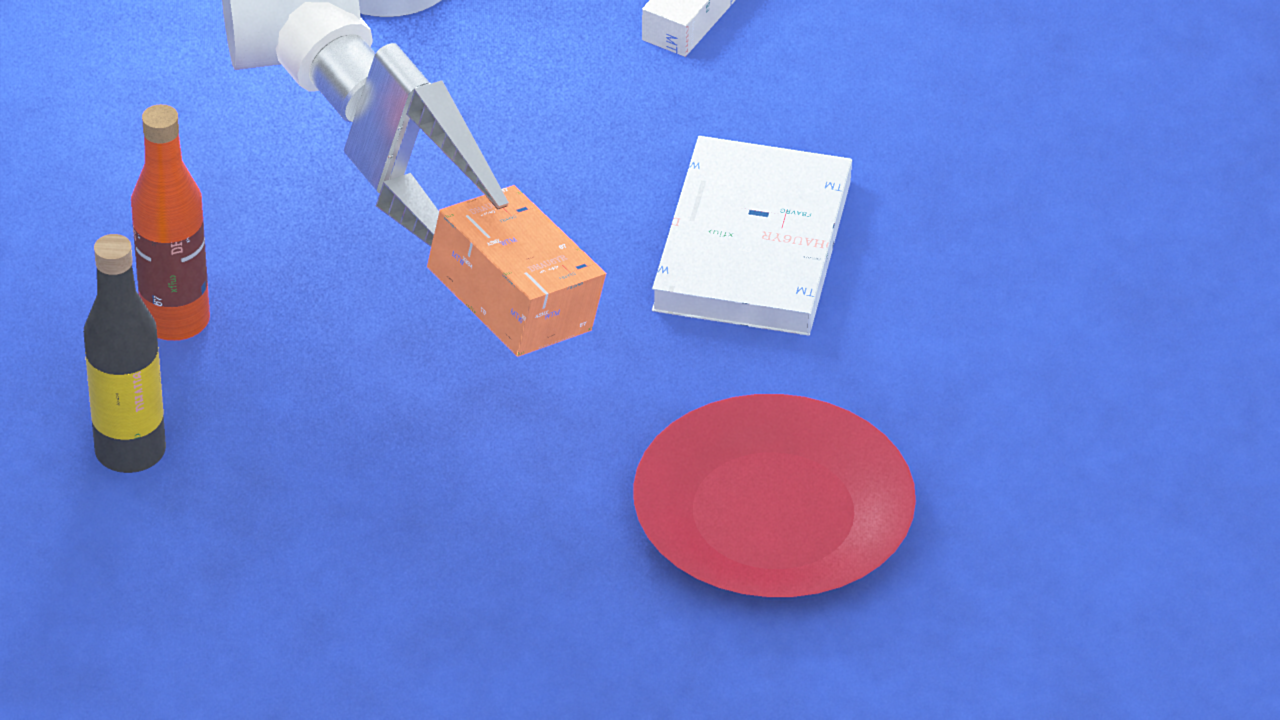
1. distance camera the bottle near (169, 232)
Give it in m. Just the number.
3.95
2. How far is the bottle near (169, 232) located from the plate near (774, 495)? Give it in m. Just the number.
0.56
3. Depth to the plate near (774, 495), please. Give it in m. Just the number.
3.91
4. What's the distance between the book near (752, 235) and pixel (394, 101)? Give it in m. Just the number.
0.37
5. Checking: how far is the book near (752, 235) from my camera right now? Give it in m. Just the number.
4.10
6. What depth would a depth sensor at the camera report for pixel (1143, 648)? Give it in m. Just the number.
3.80
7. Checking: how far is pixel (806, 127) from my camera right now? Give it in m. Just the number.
4.24
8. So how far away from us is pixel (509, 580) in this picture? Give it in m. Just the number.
3.84
